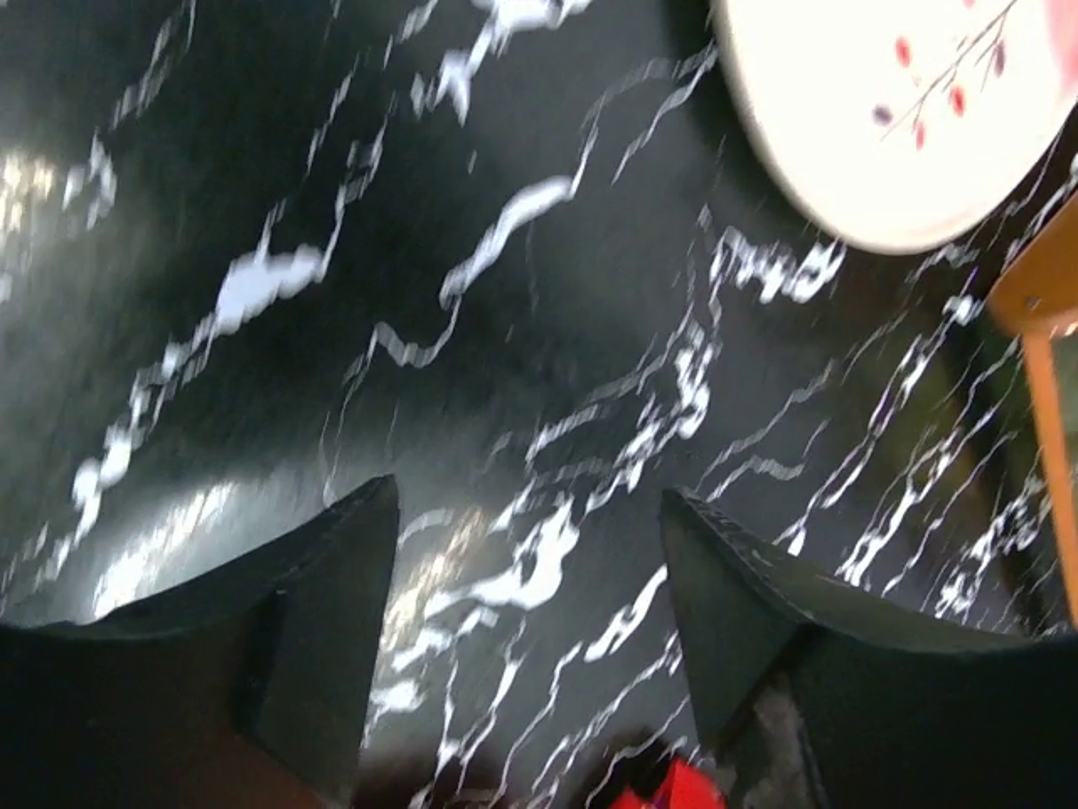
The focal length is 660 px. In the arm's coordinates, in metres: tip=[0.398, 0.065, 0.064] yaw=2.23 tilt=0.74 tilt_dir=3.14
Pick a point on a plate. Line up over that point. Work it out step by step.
Plate: pixel (896, 117)
Spot straight below the gripper: (447, 430)
Gap right in the image: about 0.167 m
Gap up in the image: about 0.095 m
Image right, in the arm's axes = (cos(yaw), sin(yaw)) = (cos(2.23), sin(2.23)) = (-0.612, 0.790)
Image up, in the arm's axes = (-sin(yaw), cos(yaw)) = (-0.790, -0.612)
Move = gap right * image right + gap up * image up = 0.167 * (-0.612, 0.790) + 0.095 * (-0.790, -0.612) = (-0.177, 0.074) m
Target = tip + move = (0.398, 0.065) + (-0.177, 0.074) = (0.221, 0.139) m
Distance to move = sqrt((-0.177)^2 + 0.074^2) = 0.192 m
Lined up before moving (within 0.02 m)? 0.192 >= 0.02, so no
